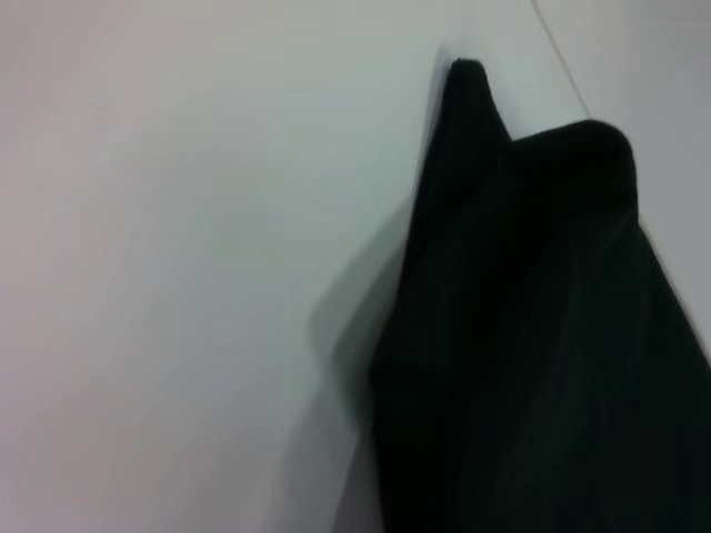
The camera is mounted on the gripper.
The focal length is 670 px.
Distance of the spot at pixel column 37, row 314 from the lens? 12.8 centimetres
Checking: how far is the table located at column 168, row 279 from my camera right now? 15.1 centimetres
What is the depth separation between the spot at pixel column 150, row 102 and the spot at pixel column 321, row 442, the farther of the two? 2.6 centimetres
Compare the spot at pixel column 228, row 358 with the spot at pixel column 444, row 242: which one is closer to the camera? The spot at pixel column 228, row 358
Can you tell me whether the spot at pixel column 262, row 334 or the spot at pixel column 612, row 140 is closer to the camera? The spot at pixel column 262, row 334
